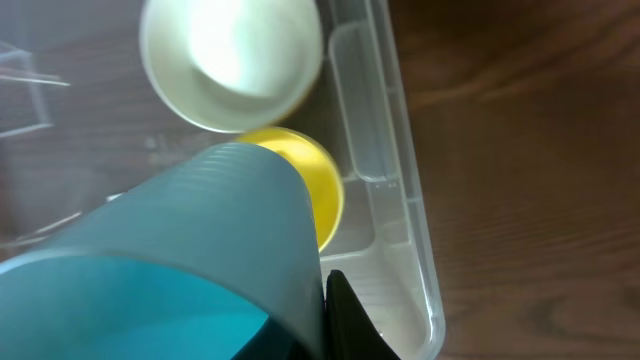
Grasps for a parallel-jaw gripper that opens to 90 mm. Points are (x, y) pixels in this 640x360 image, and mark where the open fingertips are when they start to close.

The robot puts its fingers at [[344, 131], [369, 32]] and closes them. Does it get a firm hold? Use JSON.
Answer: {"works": false, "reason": "finger_hits_object"}

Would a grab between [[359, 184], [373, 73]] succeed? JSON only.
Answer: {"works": false, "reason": "finger_hits_object"}

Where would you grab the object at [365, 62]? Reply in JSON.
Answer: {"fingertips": [[325, 116], [399, 100]]}

